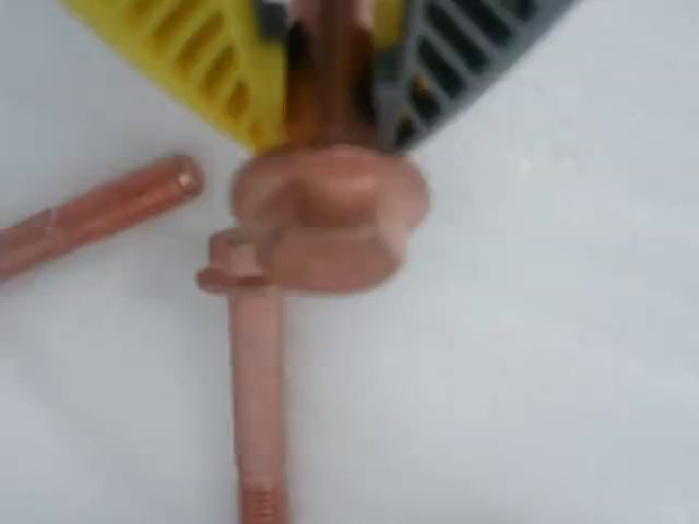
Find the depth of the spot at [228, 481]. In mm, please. 179 millimeters
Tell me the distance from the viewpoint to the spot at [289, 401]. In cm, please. 18.6 centimeters
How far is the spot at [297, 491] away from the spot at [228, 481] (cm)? 2.5 centimeters
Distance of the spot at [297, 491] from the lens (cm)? 17.6 centimeters
